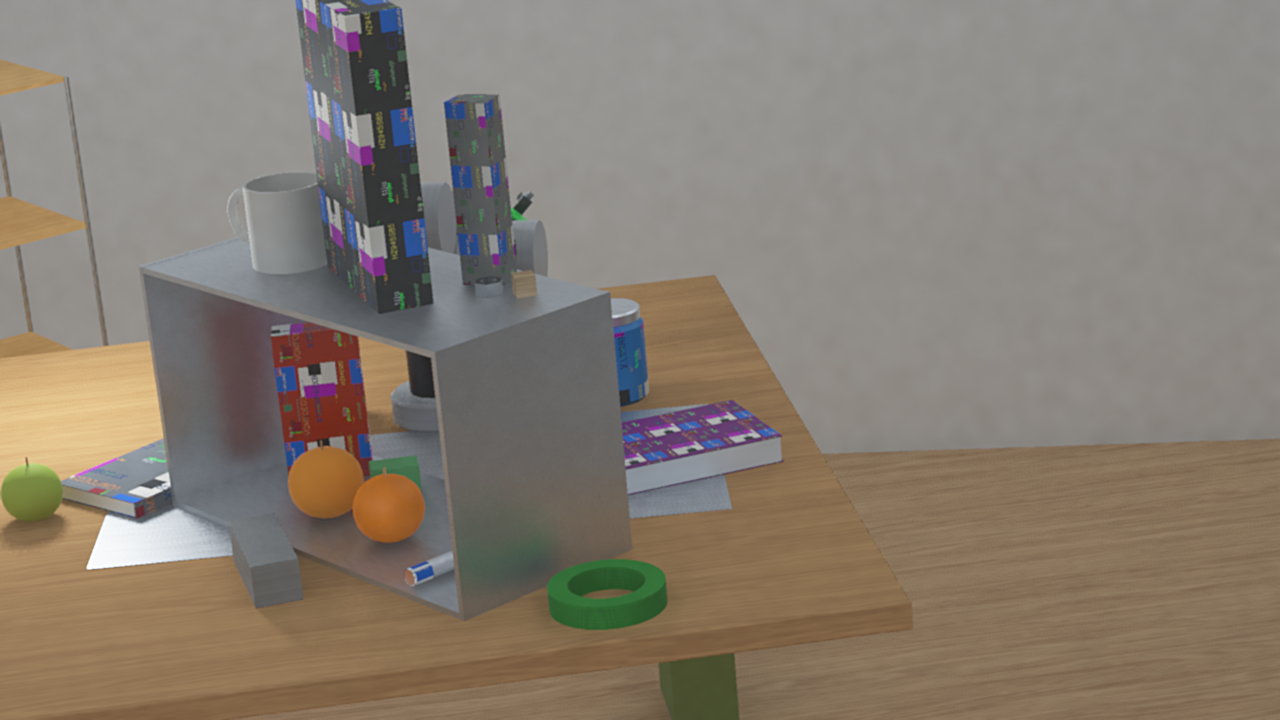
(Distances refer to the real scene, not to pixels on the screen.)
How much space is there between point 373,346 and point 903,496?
2.12 meters

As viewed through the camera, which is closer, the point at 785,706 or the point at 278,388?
the point at 278,388

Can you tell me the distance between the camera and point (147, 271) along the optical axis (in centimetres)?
288.3

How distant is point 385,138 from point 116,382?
92.7 cm

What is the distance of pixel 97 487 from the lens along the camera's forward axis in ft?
9.84

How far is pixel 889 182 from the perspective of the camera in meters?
5.44

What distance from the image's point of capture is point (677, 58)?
5.41 meters

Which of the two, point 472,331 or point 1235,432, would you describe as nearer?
point 472,331

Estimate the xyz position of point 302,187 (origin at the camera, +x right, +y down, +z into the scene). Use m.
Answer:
(-0.356, -0.182, 2.873)

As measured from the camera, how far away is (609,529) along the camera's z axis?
2728 mm

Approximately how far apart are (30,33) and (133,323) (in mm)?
640

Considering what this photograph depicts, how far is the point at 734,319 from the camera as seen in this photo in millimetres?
3452

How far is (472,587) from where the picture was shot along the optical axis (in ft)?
8.59

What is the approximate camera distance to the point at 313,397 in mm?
2964

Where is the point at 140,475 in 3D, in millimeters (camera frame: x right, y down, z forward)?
(-554, 128, 3025)

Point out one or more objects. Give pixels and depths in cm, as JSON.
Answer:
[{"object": "battery", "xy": [429, 569], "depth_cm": 269.6}]

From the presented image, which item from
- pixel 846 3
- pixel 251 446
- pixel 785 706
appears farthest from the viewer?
pixel 846 3

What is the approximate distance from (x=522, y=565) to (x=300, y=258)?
1.375 ft
